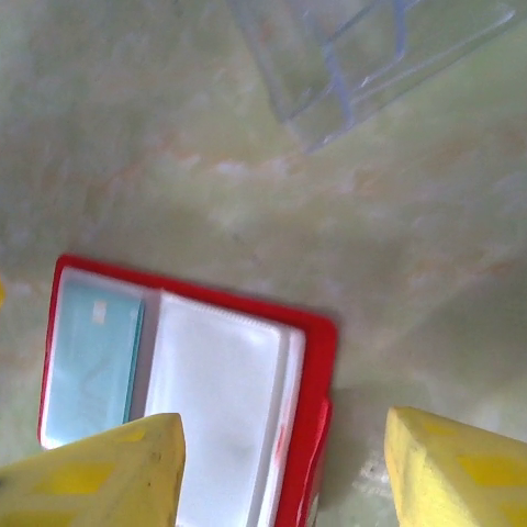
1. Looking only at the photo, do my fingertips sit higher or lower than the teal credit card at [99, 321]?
Lower.
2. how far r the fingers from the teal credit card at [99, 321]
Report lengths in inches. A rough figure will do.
Approximately 6in.
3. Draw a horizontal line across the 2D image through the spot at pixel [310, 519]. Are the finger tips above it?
Yes.
